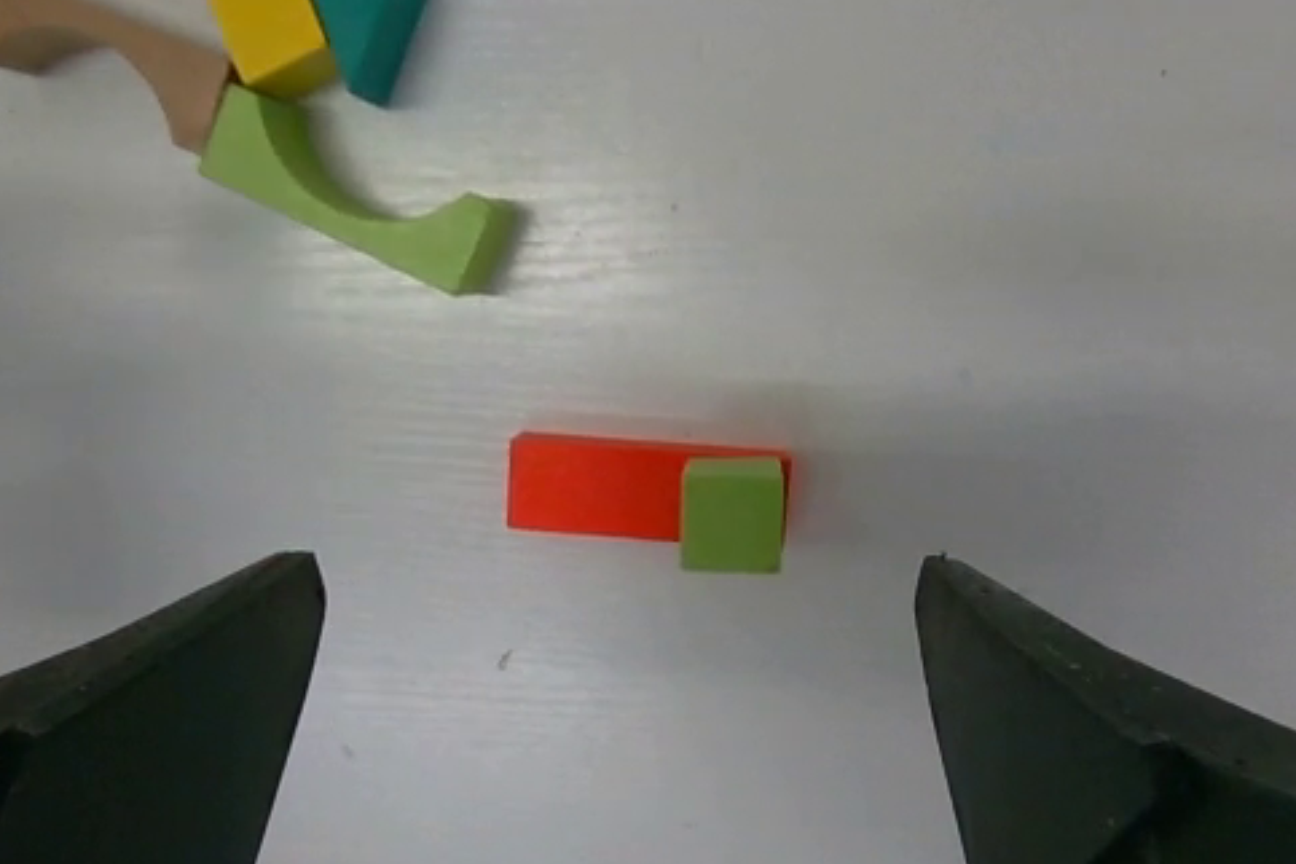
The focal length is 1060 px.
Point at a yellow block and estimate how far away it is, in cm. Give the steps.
Location: (275, 41)
Edges: (229, 50), (314, 15)
Apparent span = sqrt((314 - 229)^2 + (50 - 15)^2) = 92 px
Actual span ≈ 2.4 cm
Distance from the camera = focal length * actual span / apparent span = 1060 * 2.4 / 92 = 27.7 cm
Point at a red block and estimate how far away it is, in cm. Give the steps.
Location: (580, 484)
Edges: (645, 537), (651, 440)
Apparent span = sqrt((651 - 645)^2 + (537 - 440)^2) = 97 px
Actual span ≈ 2.6 cm
Distance from the camera = focal length * actual span / apparent span = 1060 * 2.6 / 97 = 28.4 cm
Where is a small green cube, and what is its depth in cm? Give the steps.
Location: (733, 495)
Edges: (733, 460), (733, 572)
Apparent span = 572 - 460 = 112 px
Actual span ≈ 2.7 cm
Distance from the camera = focal length * actual span / apparent span = 1060 * 2.7 / 112 = 25.6 cm
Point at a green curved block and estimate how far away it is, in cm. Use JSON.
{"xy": [258, 154], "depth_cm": 26.6}
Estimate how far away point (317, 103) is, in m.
0.29
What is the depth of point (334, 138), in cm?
28.7
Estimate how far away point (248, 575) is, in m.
0.13
